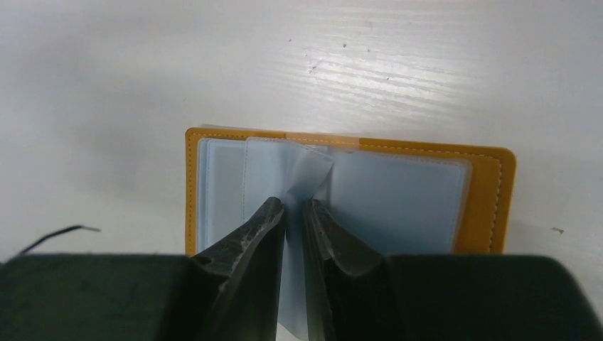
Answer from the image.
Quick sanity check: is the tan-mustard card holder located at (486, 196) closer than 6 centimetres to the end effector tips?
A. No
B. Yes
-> A. No
